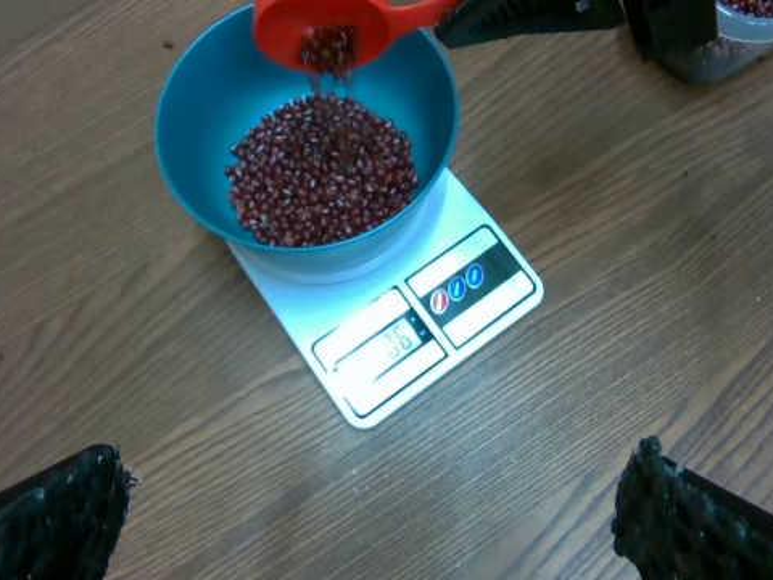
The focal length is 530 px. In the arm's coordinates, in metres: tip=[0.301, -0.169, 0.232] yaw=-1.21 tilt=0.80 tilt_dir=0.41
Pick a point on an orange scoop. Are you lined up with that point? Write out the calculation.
Orange scoop: at (279, 45)
Going straight down, the gripper lands at: (397, 479)
Offset right in the picture ≈ -0.056 m
Offset up in the picture ≈ 0.202 m
Picture right, in the arm's axes = (cos(yaw), sin(yaw)) = (cos(-1.21), sin(-1.21)) = (0.353, -0.936)
Picture up, in the arm's axes = (-sin(yaw), cos(yaw)) = (0.936, 0.353)
Move = offset right × picture right + offset up × picture up = -0.056 × (0.353, -0.936) + 0.202 × (0.936, 0.353) = (0.169, 0.124) m
Goal = tip + move = (0.301, -0.169) + (0.169, 0.124) = (0.470, -0.045) m
Length of the move = √(0.169² + 0.124²) = 0.210 m
Lined up (within 0.02 m)? 0.210 ≥ 0.02, so no
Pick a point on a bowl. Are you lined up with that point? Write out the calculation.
Bowl: at (226, 87)
Going straight down, the gripper lands at: (397, 479)
Offset right in the picture ≈ -0.107 m
Offset up in the picture ≈ 0.232 m
Picture right, in the arm's axes = (cos(yaw), sin(yaw)) = (cos(-1.21), sin(-1.21)) = (0.353, -0.936)
Picture up, in the arm's axes = (-sin(yaw), cos(yaw)) = (0.936, 0.353)
Move = offset right × picture right + offset up × picture up = -0.107 × (0.353, -0.936) + 0.232 × (0.936, 0.353) = (0.179, 0.182) m
Goal = tip + move = (0.301, -0.169) + (0.179, 0.182) = (0.480, 0.013) m
Length of the move = √(0.179² + 0.182²) = 0.255 m
Lined up (within 0.02 m)? 0.255 ≥ 0.02, so no
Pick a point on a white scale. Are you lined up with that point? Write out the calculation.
White scale: at (387, 316)
Going straight down, the gripper lands at: (397, 479)
Offset right in the picture ≈ -0.006 m
Offset up in the picture ≈ 0.096 m
Picture right, in the arm's axes = (cos(yaw), sin(yaw)) = (cos(-1.21), sin(-1.21)) = (0.353, -0.936)
Picture up, in the arm's axes = (-sin(yaw), cos(yaw)) = (0.936, 0.353)
Move = offset right × picture right + offset up × picture up = -0.006 × (0.353, -0.936) + 0.096 × (0.936, 0.353) = (0.088, 0.040) m
Goal = tip + move = (0.301, -0.169) + (0.088, 0.040) = (0.389, -0.129) m
Length of the move = √(0.088² + 0.040²) = 0.097 m
Lined up (within 0.02 m)? 0.097 ≥ 0.02, so no
